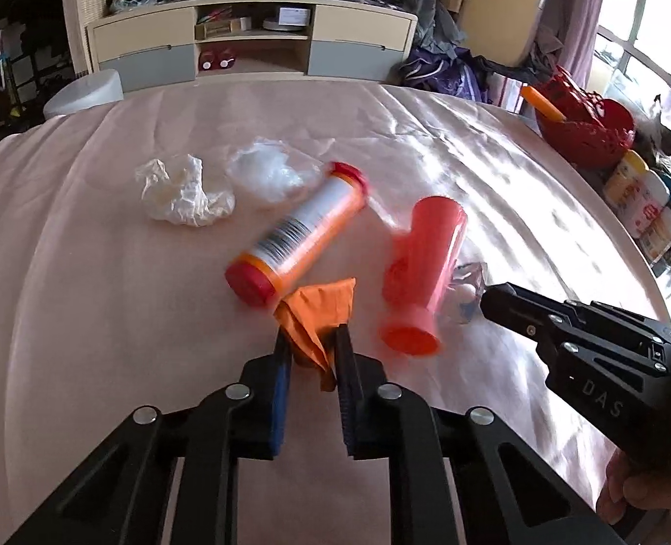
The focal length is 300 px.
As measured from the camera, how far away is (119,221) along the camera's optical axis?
0.155 m

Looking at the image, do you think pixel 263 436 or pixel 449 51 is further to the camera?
pixel 449 51

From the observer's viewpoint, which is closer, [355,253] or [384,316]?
[384,316]

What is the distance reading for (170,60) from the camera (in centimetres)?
89.3

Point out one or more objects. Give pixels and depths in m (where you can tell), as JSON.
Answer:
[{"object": "orange tube", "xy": [299, 232], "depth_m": 0.142}, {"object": "pink-clothed desk", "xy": [68, 325], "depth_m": 0.111}, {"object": "orange wrapper", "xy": [319, 311], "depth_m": 0.111}, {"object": "clear plastic wad", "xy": [270, 173]}, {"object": "crumpled tissue", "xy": [181, 193], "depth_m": 0.138}]

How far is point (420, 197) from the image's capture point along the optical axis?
8.48 inches

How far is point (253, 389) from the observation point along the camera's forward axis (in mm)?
79

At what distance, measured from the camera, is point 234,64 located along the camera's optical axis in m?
1.118

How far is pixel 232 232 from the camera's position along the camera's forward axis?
16.6cm

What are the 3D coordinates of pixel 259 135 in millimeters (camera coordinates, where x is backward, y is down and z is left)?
(-231, -115, 63)

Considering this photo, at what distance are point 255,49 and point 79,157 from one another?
4.461 feet

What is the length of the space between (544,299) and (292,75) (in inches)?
54.32

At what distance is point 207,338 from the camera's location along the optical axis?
0.129 metres

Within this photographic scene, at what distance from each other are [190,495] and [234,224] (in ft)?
0.496

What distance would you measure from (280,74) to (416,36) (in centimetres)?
70.1

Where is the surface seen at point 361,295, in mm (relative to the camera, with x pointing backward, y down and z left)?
(-158, 12, -14)

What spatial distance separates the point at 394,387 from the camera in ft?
0.261

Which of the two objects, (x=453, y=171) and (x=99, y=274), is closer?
(x=99, y=274)
